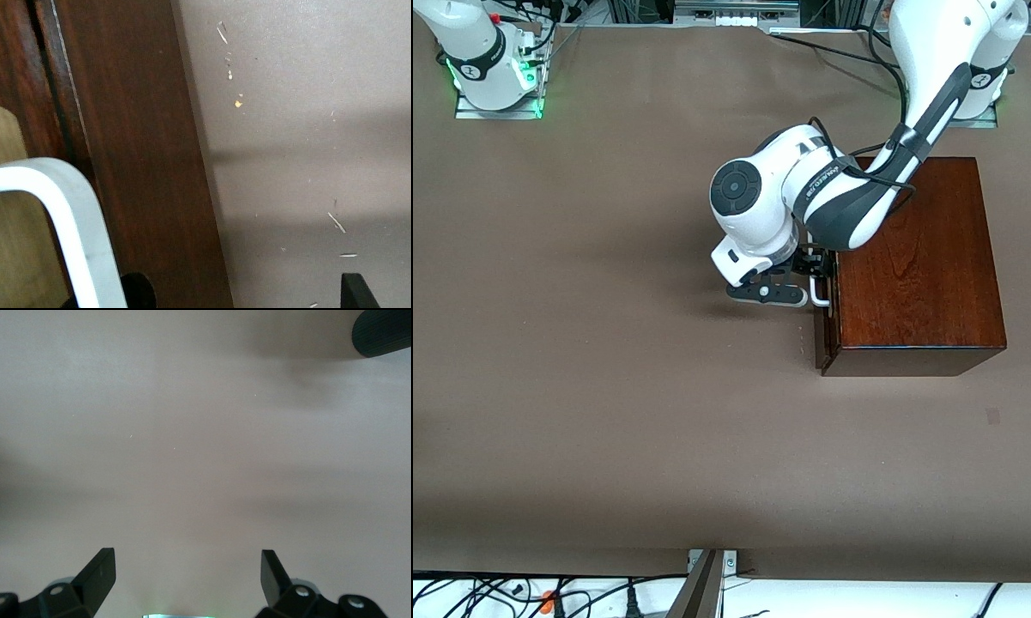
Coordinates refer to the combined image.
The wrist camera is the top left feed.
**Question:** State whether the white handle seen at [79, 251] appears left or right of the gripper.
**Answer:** I'm going with left.

